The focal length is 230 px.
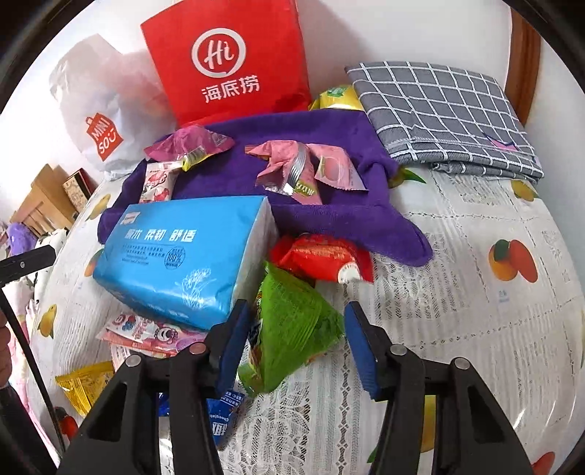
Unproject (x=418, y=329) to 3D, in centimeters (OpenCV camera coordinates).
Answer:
(8.7, 5.8, 13.8)

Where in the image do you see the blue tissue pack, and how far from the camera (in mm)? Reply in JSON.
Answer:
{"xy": [183, 255], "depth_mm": 128}

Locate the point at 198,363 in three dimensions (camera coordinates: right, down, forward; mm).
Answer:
(-35, 40, 66)

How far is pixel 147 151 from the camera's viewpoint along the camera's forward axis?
0.251 meters

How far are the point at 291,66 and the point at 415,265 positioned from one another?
0.972ft

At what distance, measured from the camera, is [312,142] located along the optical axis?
28.7 centimetres

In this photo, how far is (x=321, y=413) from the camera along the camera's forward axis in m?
0.116

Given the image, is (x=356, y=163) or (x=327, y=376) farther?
(x=356, y=163)

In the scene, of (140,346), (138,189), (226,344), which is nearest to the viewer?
(226,344)

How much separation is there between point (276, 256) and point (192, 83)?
0.320m

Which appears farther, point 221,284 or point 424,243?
point 424,243

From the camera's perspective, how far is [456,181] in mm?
218

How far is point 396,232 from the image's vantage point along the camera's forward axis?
0.519 feet

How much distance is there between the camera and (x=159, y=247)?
0.135 metres

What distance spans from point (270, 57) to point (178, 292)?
309mm

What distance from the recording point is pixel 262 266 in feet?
0.492

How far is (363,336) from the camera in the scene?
85 millimetres

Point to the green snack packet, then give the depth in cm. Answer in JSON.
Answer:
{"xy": [289, 339], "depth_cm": 10.0}

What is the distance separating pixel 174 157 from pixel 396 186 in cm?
28.6
